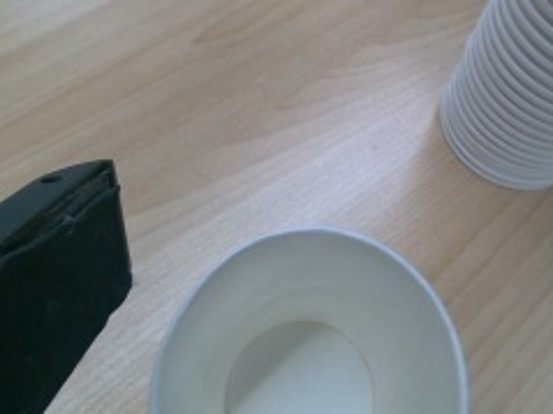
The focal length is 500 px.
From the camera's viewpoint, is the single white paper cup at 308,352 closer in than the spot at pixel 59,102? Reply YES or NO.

YES.

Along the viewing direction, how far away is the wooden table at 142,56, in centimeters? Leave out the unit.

24.5

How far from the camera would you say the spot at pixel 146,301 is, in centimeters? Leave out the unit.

20.2

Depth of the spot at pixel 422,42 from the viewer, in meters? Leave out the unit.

0.250

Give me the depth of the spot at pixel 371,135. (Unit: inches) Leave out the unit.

9.0

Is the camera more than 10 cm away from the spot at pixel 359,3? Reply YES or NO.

YES.

